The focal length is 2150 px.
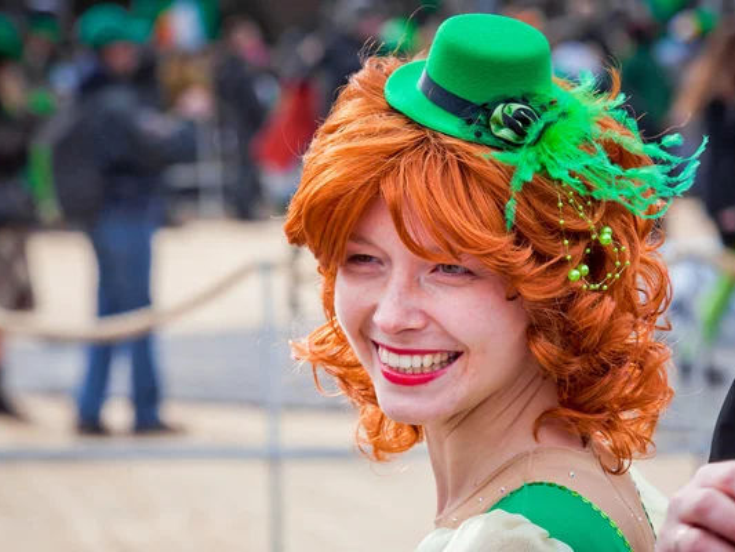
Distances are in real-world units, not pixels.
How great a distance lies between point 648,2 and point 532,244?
30.0 metres

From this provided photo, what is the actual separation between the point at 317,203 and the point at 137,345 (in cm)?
796

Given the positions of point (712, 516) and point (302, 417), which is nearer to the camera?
point (712, 516)

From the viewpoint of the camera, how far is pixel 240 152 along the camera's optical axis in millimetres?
23417

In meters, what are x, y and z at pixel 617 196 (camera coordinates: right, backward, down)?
(0.33, -2.86, -0.11)

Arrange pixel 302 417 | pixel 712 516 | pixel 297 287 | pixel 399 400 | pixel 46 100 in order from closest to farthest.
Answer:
pixel 712 516
pixel 399 400
pixel 297 287
pixel 302 417
pixel 46 100

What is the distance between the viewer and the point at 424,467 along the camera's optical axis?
9814 mm

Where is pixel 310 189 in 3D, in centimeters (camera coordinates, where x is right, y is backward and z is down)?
(-8, -291, -12)

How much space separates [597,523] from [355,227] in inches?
21.1

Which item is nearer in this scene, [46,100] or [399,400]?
[399,400]

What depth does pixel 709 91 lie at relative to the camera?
11.6 meters

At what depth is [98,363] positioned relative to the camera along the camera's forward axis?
10809mm

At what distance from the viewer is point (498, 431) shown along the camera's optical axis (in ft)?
9.56

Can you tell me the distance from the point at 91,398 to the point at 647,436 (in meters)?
7.87

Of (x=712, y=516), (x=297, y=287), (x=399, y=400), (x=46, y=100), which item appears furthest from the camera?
(x=46, y=100)

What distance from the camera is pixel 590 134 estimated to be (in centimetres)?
293

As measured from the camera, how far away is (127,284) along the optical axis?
10.8 metres

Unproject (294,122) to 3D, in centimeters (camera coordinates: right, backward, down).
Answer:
(-56, -1630, -117)

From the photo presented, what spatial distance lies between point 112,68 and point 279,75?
17.3 meters

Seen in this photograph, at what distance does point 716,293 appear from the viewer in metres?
11.1

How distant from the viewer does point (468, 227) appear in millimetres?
2687

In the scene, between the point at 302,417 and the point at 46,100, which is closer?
the point at 302,417

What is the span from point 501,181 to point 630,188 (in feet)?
0.78
